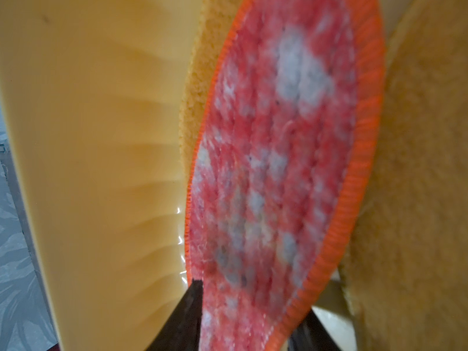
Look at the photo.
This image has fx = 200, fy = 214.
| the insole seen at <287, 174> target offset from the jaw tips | right by 1.5 centimetres, up by 5.8 centimetres and back by 0.2 centimetres |
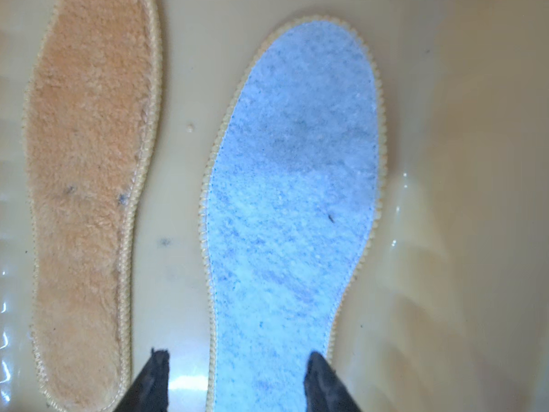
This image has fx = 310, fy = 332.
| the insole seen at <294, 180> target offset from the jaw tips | right by 2.7 centimetres, up by 2.8 centimetres and forward by 6.6 centimetres |
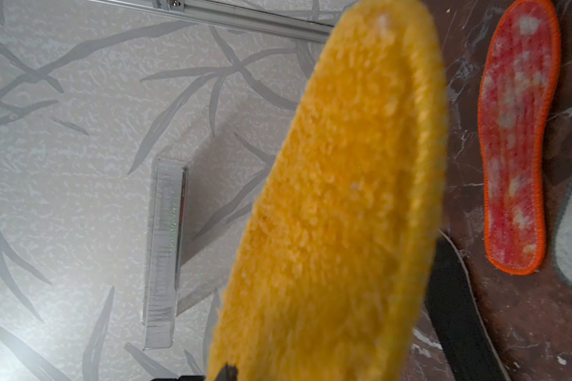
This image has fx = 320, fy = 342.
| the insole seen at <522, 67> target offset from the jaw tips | right by 22.4 centimetres, up by 5.9 centimetres and forward by 25.3 centimetres |
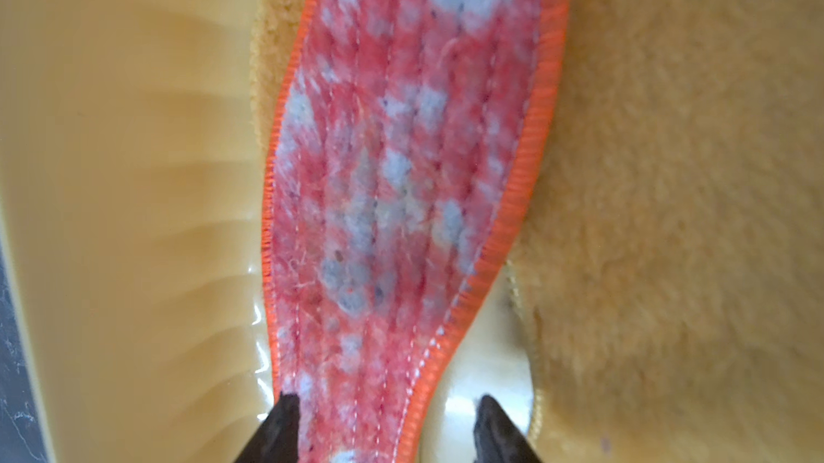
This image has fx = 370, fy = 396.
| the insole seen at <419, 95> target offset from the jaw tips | right by 0.8 centimetres, up by 7.0 centimetres and forward by 2.6 centimetres |
